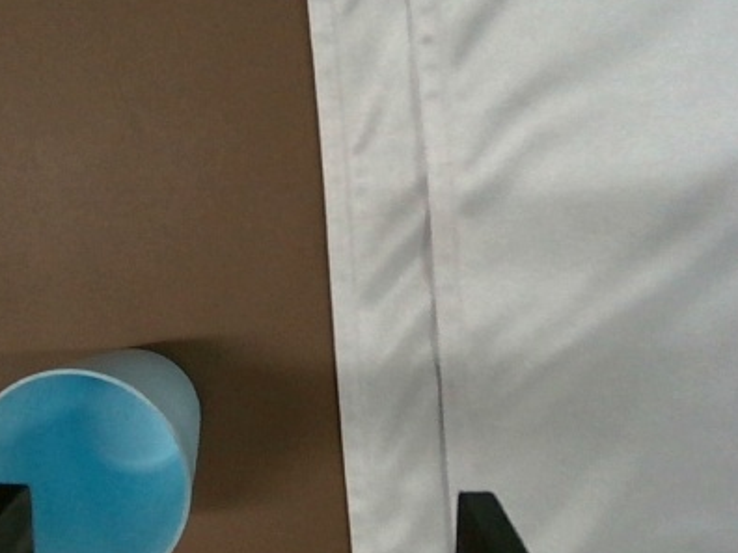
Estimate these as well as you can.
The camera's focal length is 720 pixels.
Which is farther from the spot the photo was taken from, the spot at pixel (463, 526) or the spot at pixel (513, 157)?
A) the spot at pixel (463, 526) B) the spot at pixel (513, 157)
B
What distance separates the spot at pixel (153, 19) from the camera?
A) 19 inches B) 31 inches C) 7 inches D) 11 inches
D
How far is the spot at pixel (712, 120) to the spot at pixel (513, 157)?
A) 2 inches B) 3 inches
B
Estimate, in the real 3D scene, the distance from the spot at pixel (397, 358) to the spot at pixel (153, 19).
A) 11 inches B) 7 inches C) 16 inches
B
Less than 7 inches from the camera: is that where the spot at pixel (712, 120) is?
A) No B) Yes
A
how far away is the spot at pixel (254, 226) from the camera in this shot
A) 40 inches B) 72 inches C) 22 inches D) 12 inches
D
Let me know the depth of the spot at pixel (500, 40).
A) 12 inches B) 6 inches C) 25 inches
A
